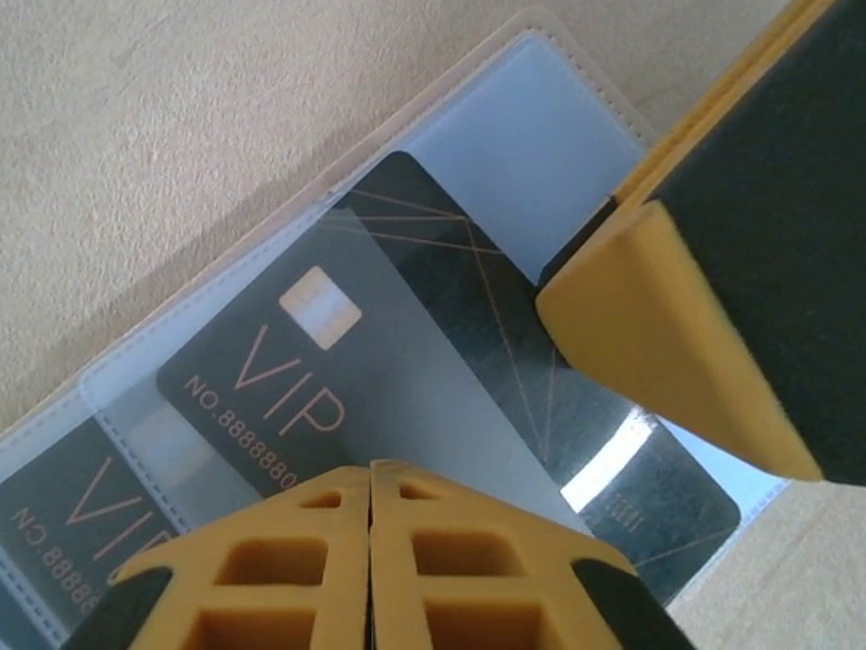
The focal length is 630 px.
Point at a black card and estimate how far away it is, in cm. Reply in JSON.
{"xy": [74, 513], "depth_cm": 9.5}
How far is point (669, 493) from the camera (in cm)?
10.2
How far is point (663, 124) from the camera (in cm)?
13.2
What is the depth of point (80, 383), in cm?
9.9
